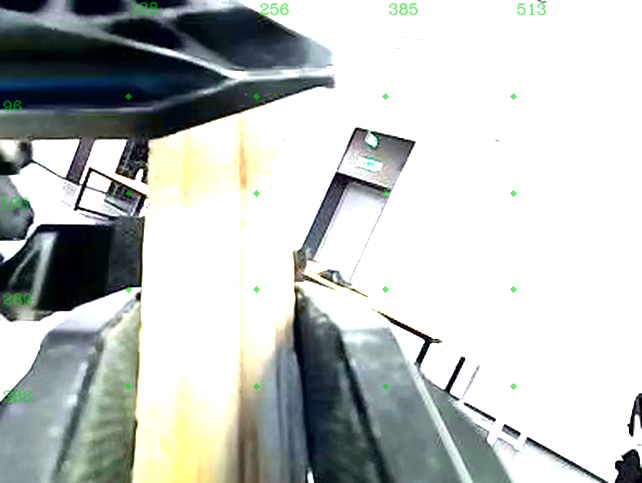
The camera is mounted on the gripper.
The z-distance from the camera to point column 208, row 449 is 7.8 centimetres.
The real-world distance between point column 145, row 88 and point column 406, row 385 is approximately 5.7 centimetres.
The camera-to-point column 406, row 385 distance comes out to 6.6 centimetres.
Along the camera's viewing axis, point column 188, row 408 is 8.0 centimetres out.
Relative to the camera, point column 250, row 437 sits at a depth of 8.0 centimetres.
